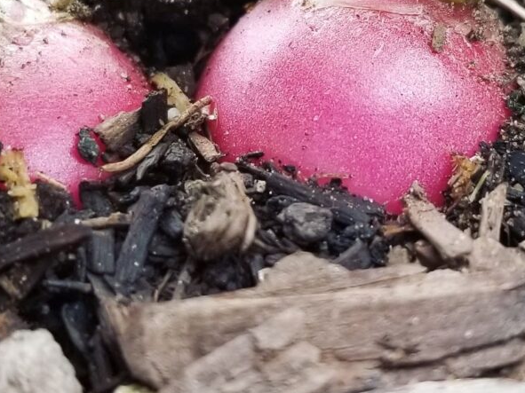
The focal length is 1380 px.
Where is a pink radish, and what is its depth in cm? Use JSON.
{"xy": [359, 82], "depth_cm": 15.9}
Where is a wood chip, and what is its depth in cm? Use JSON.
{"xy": [349, 324], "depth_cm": 13.3}
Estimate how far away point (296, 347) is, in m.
0.131
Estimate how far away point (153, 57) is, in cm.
18.9
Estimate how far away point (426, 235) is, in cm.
14.7
